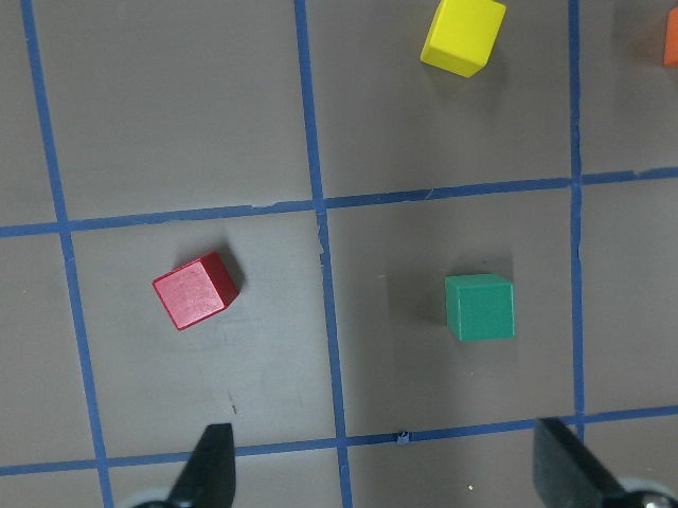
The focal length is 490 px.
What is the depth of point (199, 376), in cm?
48.4
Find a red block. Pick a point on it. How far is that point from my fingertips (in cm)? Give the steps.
Where the fingertips would meet: pixel (379, 431), depth ≈ 16.0 cm
Red block: pixel (198, 290), depth ≈ 42.2 cm
Ahead = object depth - fingertip depth = 42.2 - 16.0 = 26.2 cm
Right of the fingertips ≈ -13.7 cm
Down from the fingertips ≈ -2.6 cm
Straight-line distance = √(ahead² + right² + down²) = √(26.2² + (-13.7)² + (-2.6)²) = 29.7 cm
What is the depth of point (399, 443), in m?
0.495
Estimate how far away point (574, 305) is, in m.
0.478
